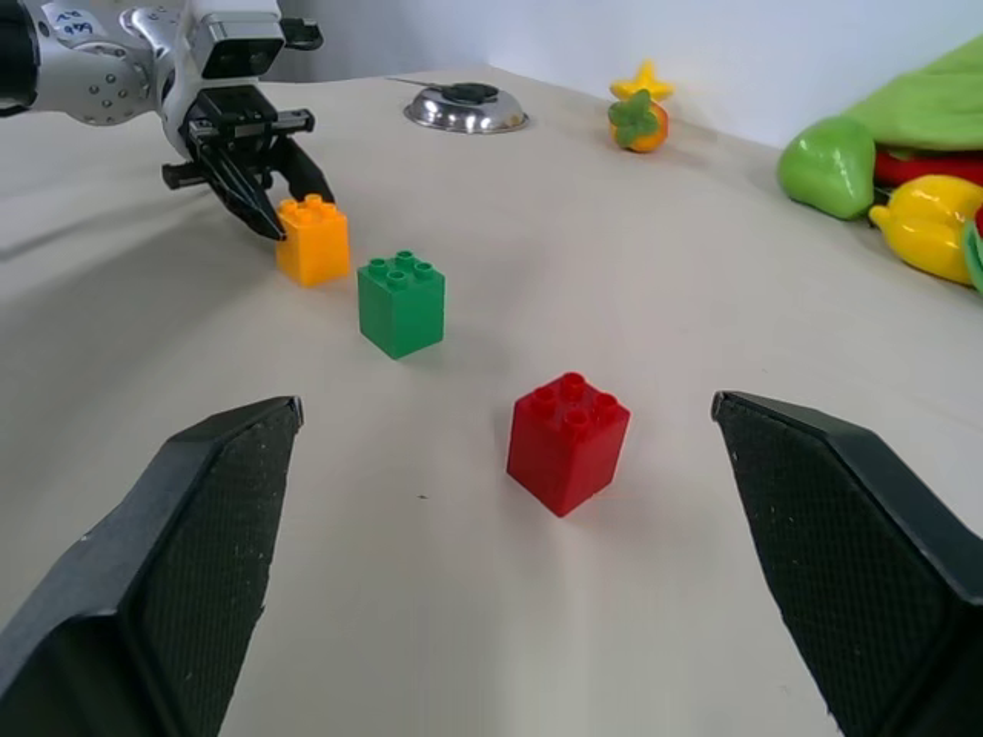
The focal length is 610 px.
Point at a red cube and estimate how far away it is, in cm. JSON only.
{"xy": [570, 444], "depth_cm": 21.4}
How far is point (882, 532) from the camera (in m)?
0.064
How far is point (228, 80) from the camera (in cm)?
34.8
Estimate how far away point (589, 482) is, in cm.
23.5
